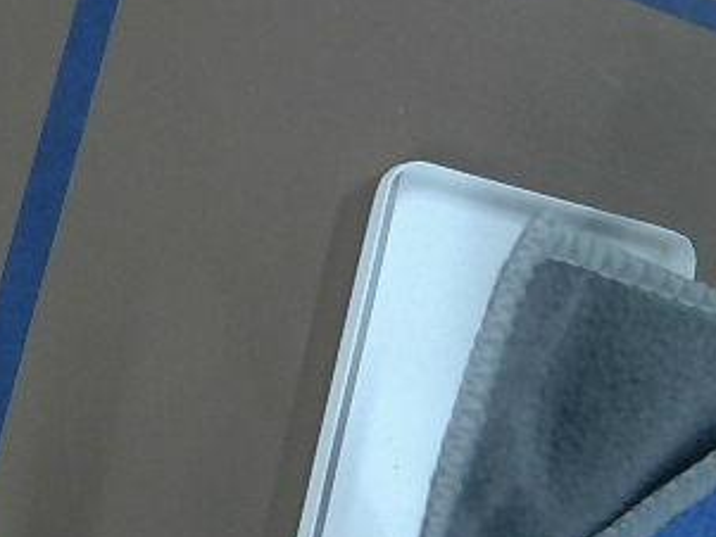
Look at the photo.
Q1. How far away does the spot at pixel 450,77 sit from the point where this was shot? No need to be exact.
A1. Approximately 13 in.

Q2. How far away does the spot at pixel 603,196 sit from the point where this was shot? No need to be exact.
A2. Approximately 13 in.

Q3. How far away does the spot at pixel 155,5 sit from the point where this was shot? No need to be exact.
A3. Approximately 11 in.

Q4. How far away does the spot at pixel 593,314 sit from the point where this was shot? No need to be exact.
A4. Approximately 7 in.

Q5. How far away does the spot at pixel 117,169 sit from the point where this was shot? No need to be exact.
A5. Approximately 11 in.

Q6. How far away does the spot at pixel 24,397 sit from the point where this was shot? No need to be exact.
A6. Approximately 11 in.

